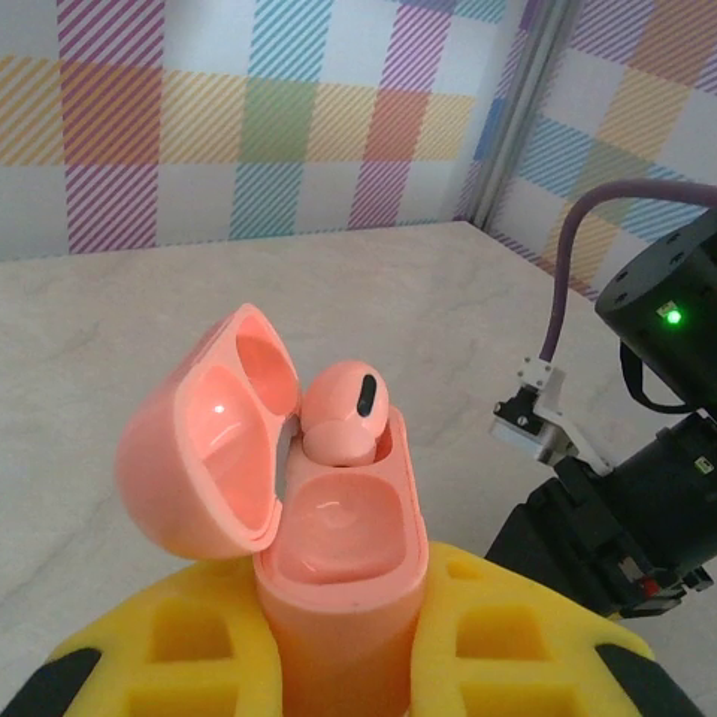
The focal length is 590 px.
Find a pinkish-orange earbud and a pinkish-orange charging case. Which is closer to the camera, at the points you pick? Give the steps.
Pinkish-orange earbud: at (344, 414), depth ≈ 9.4 cm
Pinkish-orange charging case: at (341, 551), depth ≈ 7.3 cm
Depths: 7.3 < 9.4
Closer: pinkish-orange charging case
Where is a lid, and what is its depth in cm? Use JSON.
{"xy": [197, 444], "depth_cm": 6.7}
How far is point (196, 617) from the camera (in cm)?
7.1
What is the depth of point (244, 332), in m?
0.100
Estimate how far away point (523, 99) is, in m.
0.808
